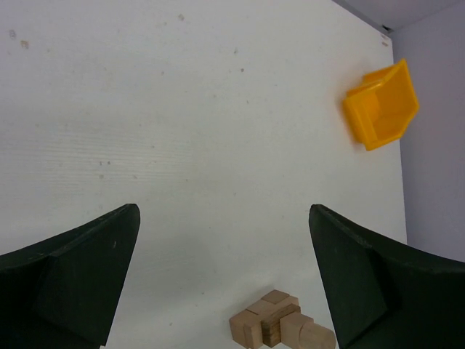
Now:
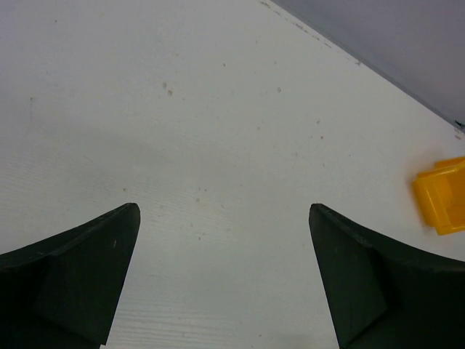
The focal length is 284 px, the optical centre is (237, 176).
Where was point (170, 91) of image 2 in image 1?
[25, 42]
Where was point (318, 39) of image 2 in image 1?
out of view
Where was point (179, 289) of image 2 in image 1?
hidden
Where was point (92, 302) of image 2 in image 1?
on the gripper
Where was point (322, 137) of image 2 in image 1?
[242, 70]
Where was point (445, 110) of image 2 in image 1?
[372, 14]
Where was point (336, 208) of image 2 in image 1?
[267, 146]
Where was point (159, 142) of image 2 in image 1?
[29, 117]
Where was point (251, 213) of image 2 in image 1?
[172, 175]
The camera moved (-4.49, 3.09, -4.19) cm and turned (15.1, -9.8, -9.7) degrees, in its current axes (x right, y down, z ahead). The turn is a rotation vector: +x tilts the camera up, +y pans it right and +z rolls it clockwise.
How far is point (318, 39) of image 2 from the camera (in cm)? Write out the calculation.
Same point in image 1: out of view, so can't triangulate
Estimated depth ~ 52.8 cm
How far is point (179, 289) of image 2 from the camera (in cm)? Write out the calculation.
Same point in image 1: hidden, so can't triangulate
Estimated depth ~ 31.2 cm
